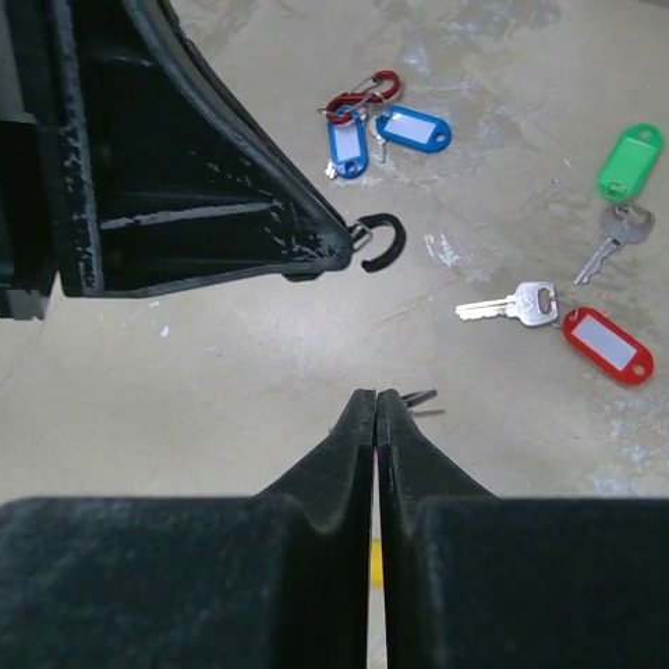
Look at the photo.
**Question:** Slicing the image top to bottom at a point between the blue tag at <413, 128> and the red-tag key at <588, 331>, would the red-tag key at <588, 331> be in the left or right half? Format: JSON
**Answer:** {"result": "right"}

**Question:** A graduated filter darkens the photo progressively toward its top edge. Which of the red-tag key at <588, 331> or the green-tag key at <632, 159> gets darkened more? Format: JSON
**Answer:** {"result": "the green-tag key"}

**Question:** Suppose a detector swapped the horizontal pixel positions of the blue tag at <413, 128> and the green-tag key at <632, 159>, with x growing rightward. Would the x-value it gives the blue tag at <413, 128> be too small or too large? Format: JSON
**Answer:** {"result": "too large"}

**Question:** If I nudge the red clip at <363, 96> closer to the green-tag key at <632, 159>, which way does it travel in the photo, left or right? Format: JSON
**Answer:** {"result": "right"}

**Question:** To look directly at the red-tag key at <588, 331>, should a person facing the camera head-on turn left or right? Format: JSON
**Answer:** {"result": "left"}

